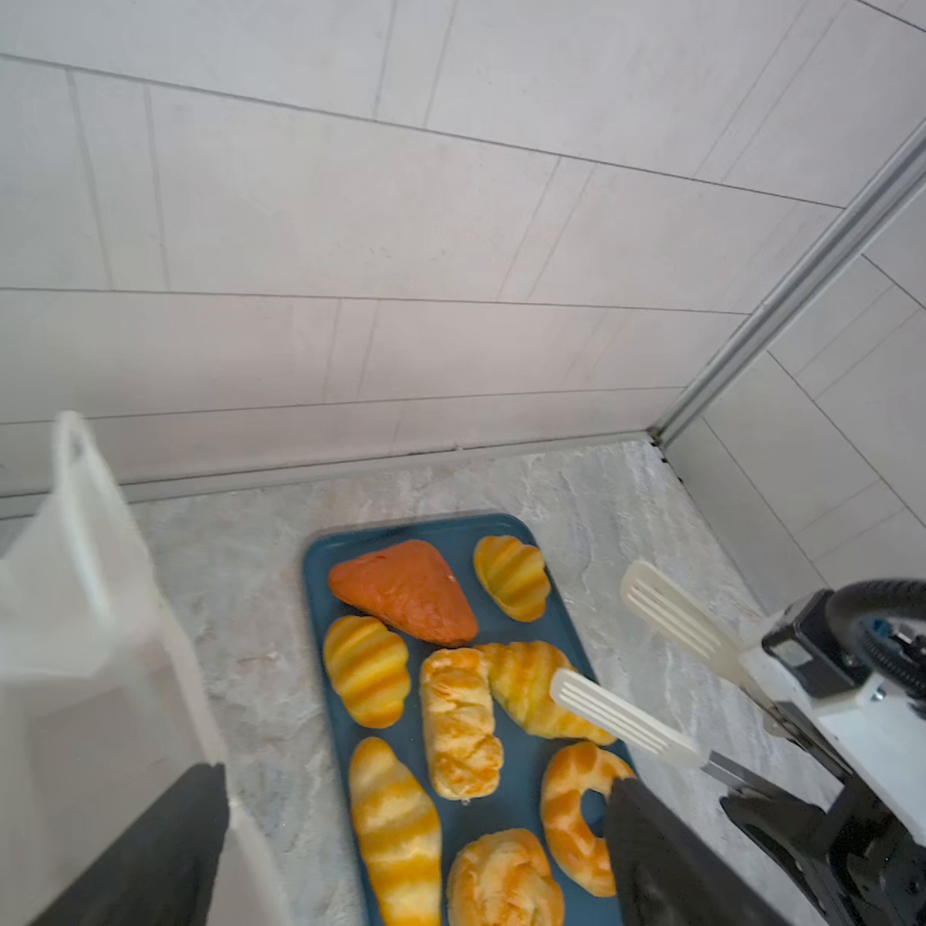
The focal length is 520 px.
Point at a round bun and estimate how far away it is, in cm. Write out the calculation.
Location: (501, 885)
Edges: (448, 877), (551, 877)
Size in the image = 551 - 448 = 103 px
Actual size: about 7.8 cm
Distance from the camera = focal length * actual size / size in the image = 520 * 7.8 / 103 = 39.4 cm
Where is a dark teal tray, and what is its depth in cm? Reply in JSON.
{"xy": [512, 808], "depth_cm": 45.1}
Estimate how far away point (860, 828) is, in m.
0.233
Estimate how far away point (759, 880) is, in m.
0.480
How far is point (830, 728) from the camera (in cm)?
22.3
